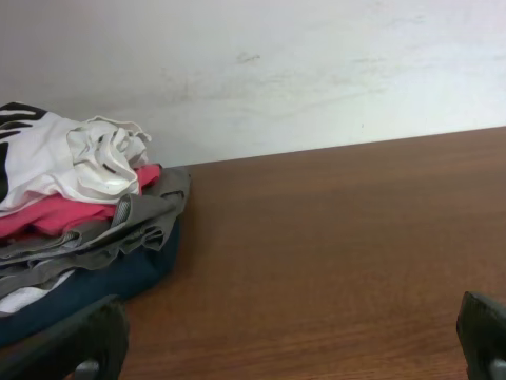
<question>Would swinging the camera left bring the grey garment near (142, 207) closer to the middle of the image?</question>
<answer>Yes.</answer>
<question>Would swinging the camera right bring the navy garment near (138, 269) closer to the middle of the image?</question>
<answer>No.</answer>
